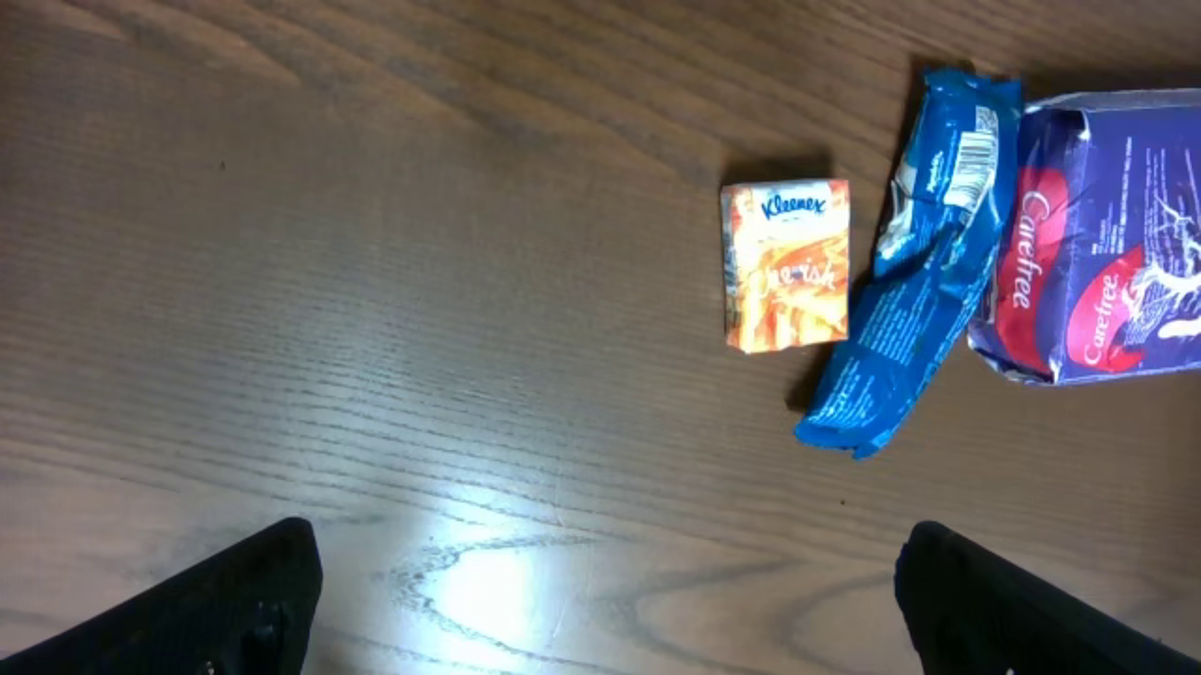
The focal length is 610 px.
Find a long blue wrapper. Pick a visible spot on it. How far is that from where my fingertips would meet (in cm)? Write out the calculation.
Where the fingertips would meet: pixel (599, 554), depth ≈ 9.5 cm
Long blue wrapper: pixel (957, 171), depth ≈ 26.8 cm
Forward = object depth - fingertip depth = 26.8 - 9.5 = 17.3 cm
Right of the fingertips ≈ 15.7 cm
Down from the fingertips ≈ -10.8 cm
Distance = √(forward² + right² + down²) = √(17.3² + 15.7² + (-10.8)²) = 25.7 cm
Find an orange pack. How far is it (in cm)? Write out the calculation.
Location: (785, 218)
Opposite edges: (784, 183), (791, 346)
Apparent span = √((791 - 784)² + (346 - 183)²) = 163 px
Real span ≈ 7.2 cm
Depth = focal length · real span / apparent span = 610 · 7.2 / 163 = 26.9 cm
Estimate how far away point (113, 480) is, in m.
0.261
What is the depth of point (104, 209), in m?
0.238
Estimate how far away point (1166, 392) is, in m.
0.364
